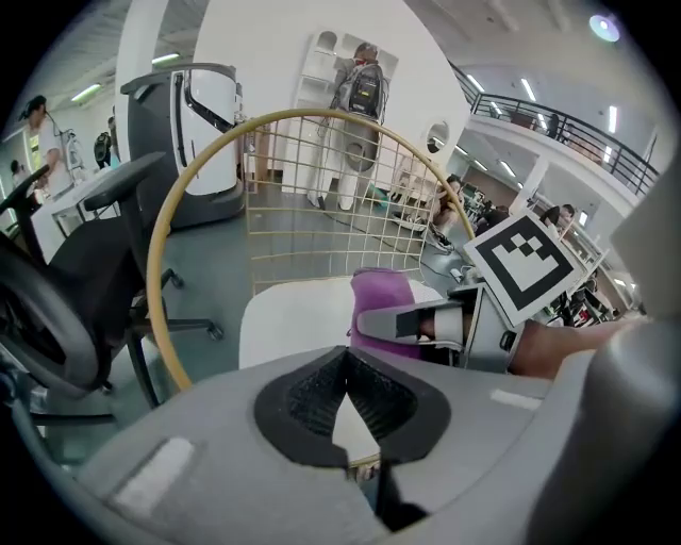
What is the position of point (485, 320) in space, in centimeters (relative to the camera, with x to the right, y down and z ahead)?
(8.8, 3.0, 7.7)

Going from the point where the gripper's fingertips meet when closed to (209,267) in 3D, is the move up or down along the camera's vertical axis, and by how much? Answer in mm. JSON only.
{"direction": "up", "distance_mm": 76}

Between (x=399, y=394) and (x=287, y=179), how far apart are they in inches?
71.75

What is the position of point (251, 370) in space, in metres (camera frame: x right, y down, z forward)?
(-0.044, 0.049, 0.065)

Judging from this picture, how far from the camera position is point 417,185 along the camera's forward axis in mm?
2177

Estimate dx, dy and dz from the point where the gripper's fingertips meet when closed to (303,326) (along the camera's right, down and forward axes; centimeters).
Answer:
(-6.5, 2.7, 11.6)

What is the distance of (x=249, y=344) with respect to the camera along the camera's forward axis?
0.169 metres

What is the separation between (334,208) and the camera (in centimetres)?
157.4

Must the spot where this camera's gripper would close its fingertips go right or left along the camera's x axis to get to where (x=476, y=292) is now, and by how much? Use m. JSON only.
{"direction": "right", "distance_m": 0.081}

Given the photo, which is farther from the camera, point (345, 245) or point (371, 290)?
point (345, 245)

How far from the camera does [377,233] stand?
146.2 cm

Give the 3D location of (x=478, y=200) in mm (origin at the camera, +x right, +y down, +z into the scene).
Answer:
(5755, -3031, 5286)

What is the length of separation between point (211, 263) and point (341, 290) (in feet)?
2.751

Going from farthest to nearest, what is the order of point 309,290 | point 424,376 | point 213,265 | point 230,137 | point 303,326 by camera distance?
point 213,265 > point 309,290 > point 303,326 > point 230,137 > point 424,376

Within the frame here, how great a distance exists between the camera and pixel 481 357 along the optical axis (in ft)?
0.240

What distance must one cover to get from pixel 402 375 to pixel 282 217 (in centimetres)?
135.1

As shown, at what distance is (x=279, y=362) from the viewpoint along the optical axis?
0.254ft

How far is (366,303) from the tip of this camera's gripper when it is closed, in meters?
0.068

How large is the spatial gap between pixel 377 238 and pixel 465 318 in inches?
53.62

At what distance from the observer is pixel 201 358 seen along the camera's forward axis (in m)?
0.451

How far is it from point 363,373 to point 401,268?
3.922 ft

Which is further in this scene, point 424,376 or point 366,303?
point 366,303

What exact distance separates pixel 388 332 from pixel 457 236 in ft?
9.095

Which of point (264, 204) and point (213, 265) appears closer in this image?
point (213, 265)

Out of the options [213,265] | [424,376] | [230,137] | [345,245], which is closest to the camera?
[424,376]

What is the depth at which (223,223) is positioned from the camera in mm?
982

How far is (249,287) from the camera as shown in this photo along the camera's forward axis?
0.723 metres
